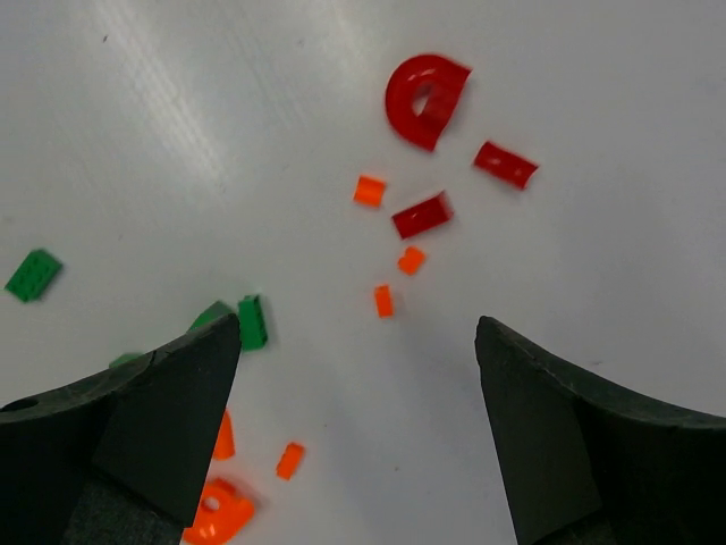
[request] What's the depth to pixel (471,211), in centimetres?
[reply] 27.2 centimetres
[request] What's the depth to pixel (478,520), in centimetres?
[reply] 31.6 centimetres
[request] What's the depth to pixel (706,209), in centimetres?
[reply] 27.3 centimetres
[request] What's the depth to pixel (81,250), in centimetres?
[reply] 27.6 centimetres
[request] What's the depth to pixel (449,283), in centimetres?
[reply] 28.1 centimetres
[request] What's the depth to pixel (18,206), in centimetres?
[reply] 27.1 centimetres
